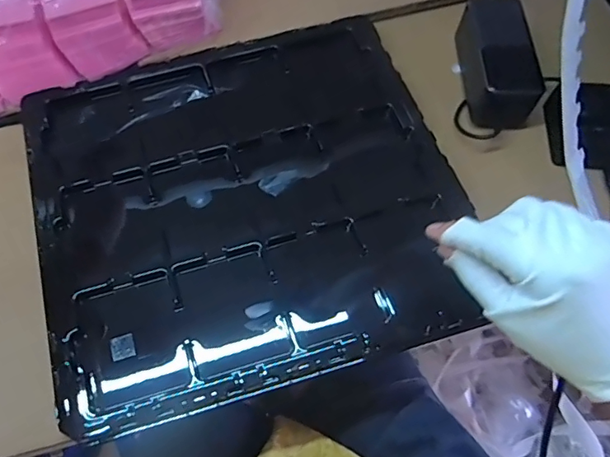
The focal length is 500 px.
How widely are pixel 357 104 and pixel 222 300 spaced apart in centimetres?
23.7

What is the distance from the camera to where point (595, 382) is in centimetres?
31.2

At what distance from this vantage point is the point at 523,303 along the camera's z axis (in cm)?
31.1

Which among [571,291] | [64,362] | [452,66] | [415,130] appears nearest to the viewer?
[571,291]

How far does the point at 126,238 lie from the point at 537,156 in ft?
1.275

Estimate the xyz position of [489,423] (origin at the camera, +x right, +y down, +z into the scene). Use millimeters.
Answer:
(304, 327, 880)

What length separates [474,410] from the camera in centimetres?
86.6

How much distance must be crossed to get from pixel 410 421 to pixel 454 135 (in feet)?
0.945

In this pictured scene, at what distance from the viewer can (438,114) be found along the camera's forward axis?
53.5 centimetres

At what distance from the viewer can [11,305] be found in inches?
20.05

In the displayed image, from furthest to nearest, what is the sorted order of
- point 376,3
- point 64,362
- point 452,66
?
1. point 376,3
2. point 452,66
3. point 64,362

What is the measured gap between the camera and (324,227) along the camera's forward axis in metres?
0.453

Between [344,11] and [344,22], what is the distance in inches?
3.70

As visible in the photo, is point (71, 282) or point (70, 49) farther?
point (70, 49)

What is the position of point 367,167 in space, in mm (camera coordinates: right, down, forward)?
(56, -58, 478)

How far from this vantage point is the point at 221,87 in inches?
20.04

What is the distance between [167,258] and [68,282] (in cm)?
8.6

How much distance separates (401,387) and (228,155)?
0.961ft

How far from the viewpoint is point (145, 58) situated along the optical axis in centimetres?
52.8

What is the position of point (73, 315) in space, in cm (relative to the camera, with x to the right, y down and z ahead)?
(-19.1, 7.2, 39.5)

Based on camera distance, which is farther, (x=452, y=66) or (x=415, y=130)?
(x=452, y=66)

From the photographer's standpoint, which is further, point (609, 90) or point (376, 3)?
point (376, 3)

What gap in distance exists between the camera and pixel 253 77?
1.694ft
